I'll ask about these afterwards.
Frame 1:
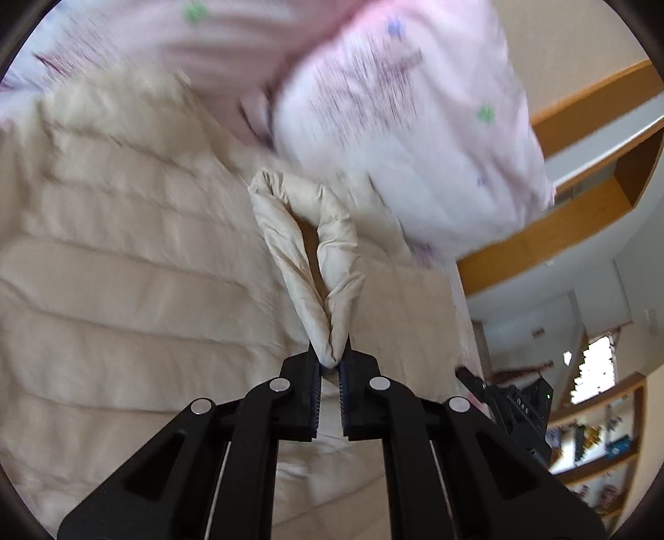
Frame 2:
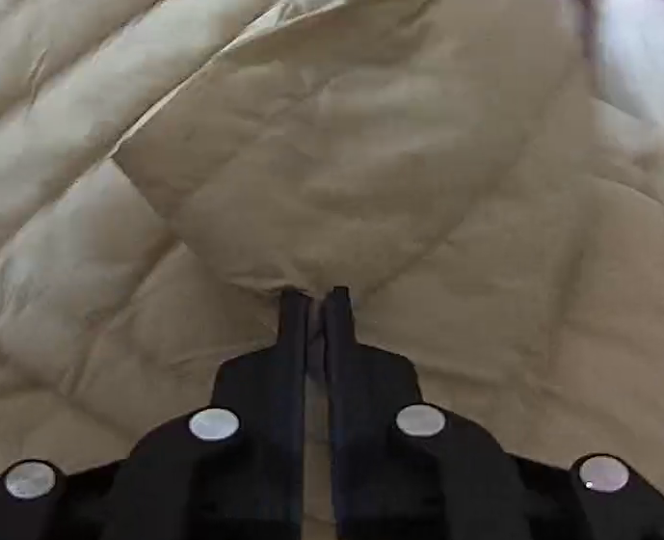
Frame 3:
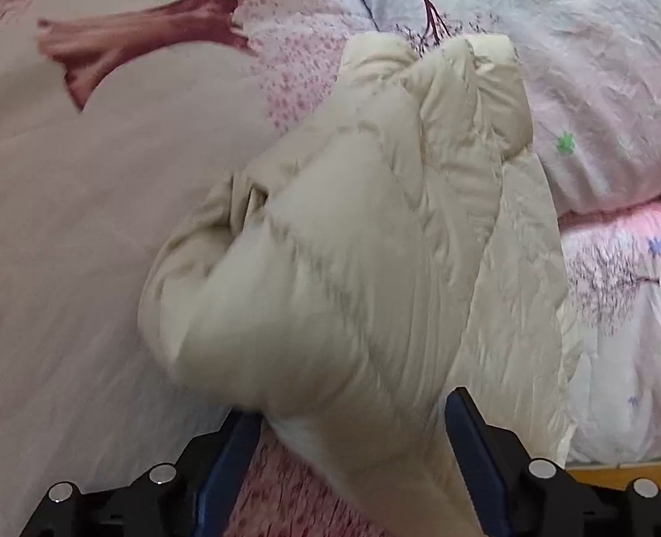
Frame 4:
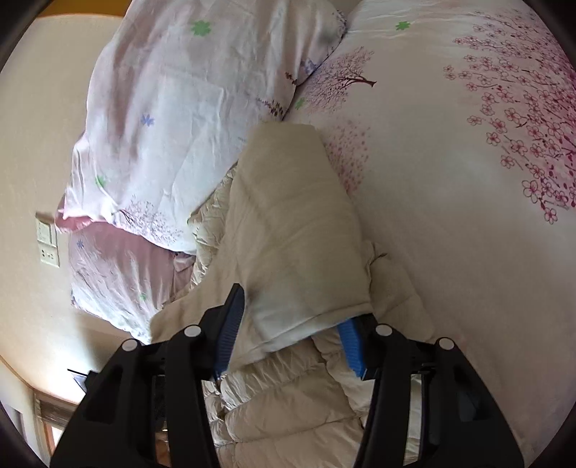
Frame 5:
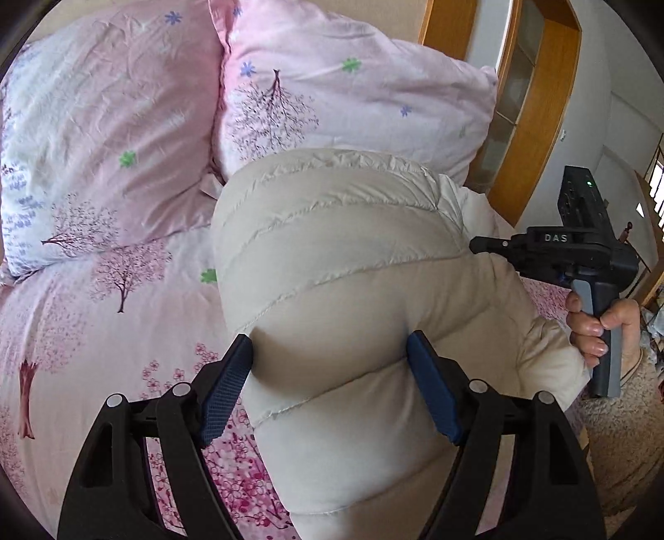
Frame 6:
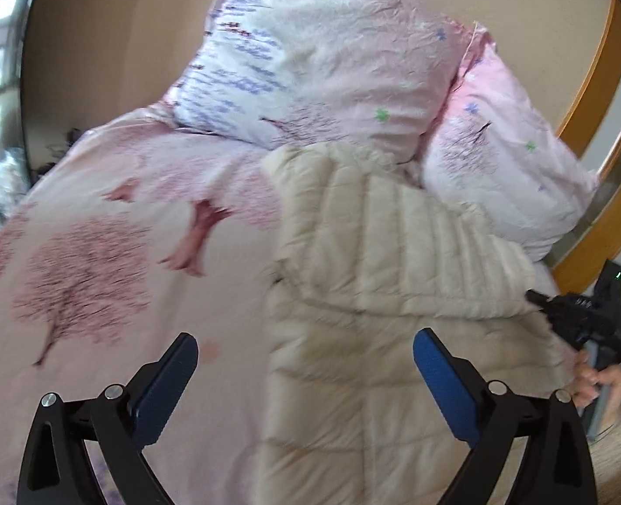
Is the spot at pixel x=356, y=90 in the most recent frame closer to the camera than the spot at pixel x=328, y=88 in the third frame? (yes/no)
No.
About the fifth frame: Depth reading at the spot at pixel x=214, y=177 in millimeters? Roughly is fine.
311 millimeters.
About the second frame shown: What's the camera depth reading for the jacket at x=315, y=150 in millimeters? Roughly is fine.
133 millimeters.
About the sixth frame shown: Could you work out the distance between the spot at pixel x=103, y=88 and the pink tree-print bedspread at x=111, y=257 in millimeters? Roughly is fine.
484 millimeters.
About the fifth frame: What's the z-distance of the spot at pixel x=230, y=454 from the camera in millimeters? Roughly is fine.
130 millimeters.
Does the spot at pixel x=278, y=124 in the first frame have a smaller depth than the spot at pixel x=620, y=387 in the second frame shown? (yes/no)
No.
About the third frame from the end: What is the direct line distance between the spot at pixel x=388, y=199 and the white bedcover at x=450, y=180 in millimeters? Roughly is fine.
46 millimeters.
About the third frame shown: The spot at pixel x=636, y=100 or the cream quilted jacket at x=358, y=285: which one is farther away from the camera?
The spot at pixel x=636, y=100.
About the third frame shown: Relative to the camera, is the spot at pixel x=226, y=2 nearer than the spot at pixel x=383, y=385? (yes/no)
No.
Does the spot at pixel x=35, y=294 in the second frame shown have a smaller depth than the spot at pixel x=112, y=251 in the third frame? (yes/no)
No.
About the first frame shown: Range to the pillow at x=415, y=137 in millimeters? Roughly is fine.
244 millimeters.
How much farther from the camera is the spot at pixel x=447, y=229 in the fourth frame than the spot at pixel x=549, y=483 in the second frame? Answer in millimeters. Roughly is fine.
31 millimeters.
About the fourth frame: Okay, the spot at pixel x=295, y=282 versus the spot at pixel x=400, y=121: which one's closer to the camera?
The spot at pixel x=295, y=282.
